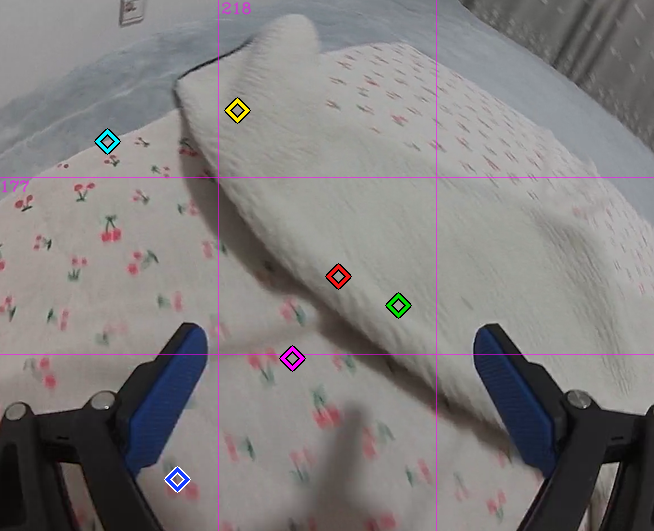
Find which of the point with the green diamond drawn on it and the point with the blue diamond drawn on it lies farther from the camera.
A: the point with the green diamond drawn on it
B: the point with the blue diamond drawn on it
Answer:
A
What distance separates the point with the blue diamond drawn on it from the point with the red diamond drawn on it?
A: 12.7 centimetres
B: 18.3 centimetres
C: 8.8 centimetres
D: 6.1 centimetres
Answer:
A
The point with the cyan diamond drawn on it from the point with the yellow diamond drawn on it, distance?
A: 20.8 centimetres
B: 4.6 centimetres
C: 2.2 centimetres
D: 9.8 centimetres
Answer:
D
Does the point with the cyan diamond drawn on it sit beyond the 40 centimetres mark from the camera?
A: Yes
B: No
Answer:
B
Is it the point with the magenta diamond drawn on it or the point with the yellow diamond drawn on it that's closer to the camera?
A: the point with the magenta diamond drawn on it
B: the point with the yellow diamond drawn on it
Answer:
A
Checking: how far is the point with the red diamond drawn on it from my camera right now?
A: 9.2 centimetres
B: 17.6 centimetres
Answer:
B
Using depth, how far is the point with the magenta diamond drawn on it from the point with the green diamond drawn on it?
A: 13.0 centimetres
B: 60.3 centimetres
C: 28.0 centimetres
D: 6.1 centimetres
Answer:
D
